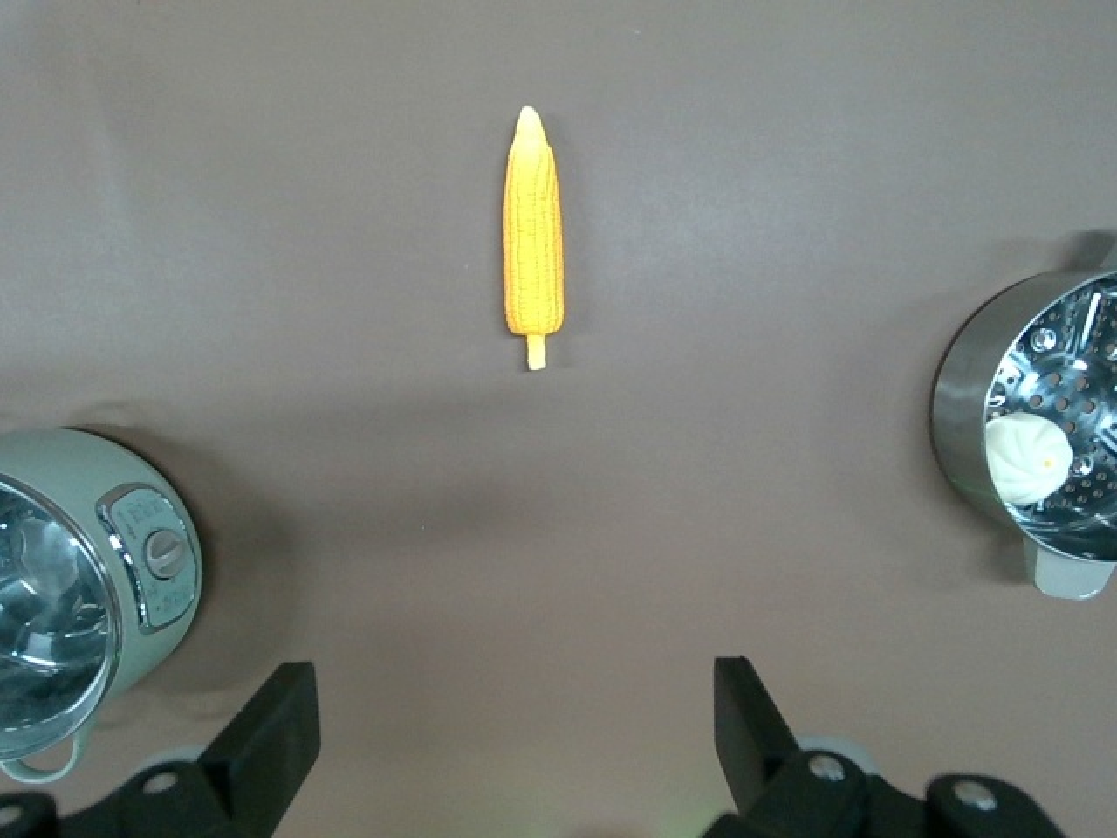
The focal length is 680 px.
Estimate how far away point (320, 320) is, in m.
0.59
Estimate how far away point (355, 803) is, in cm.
68.0
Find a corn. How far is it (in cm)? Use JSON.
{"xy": [533, 295], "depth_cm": 54.0}
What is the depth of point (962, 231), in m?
0.57
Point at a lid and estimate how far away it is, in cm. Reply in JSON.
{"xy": [56, 603], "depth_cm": 59.4}
